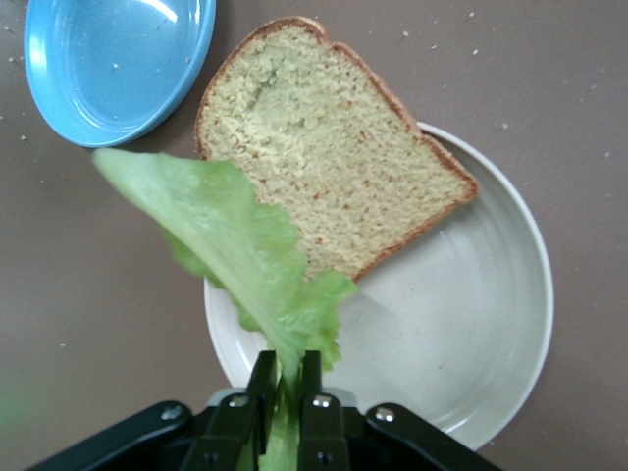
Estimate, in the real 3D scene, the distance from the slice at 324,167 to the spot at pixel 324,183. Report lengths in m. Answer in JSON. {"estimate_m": 0.008}
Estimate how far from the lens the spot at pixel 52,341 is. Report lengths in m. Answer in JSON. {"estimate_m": 0.343}
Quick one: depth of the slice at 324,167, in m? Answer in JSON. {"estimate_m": 0.205}
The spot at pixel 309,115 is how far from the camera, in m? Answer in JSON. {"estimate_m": 0.202}
